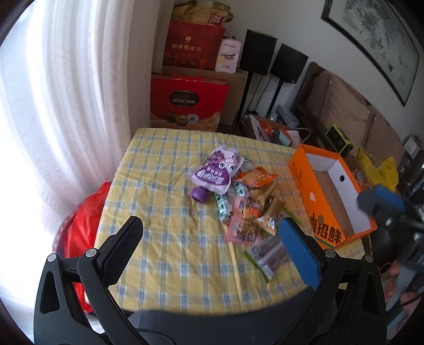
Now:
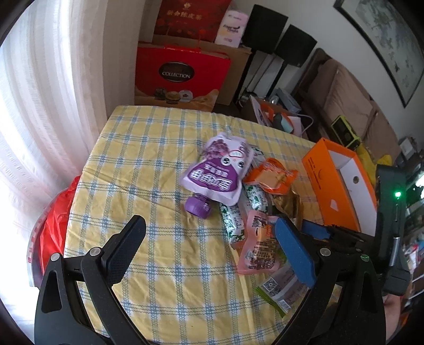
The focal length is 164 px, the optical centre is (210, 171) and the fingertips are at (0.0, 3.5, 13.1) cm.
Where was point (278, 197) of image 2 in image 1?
[255, 189]
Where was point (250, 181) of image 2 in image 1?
[237, 179]
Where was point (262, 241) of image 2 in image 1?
[245, 218]
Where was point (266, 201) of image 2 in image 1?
[249, 193]
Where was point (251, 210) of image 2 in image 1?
[237, 197]
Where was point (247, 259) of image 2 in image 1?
[234, 231]
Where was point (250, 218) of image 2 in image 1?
[237, 202]
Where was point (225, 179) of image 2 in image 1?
[219, 177]
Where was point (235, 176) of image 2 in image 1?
[227, 175]
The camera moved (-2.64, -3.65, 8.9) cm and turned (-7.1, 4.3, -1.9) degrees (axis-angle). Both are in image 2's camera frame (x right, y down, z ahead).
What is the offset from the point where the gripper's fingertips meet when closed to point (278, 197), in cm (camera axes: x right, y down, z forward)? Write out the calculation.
In image 1: (255, 189)
Lens distortion: too large to triangulate
Depth by eye ≈ 18.9 cm
Right of the camera ≈ 8.4 cm
Down from the camera ≈ 3.3 cm
From the fingertips = (right, down, depth) - fingertips = (8.4, 3.3, 18.9) - (0.0, 3.5, 13.1) = (8.4, -0.2, 5.8) cm
Is that point where the fingertips would close? no
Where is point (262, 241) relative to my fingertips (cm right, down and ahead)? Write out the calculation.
In image 1: (245, 218)
Lens distortion: too large to triangulate
Depth by eye ≈ 17.4 cm
Right of the camera ≈ 6.1 cm
Down from the camera ≈ 8.3 cm
From the fingertips = (right, down, depth) - fingertips = (6.1, 8.3, 17.4) - (0.0, 3.5, 13.1) = (6.1, 4.8, 4.3) cm
Is that point where the fingertips would close? no
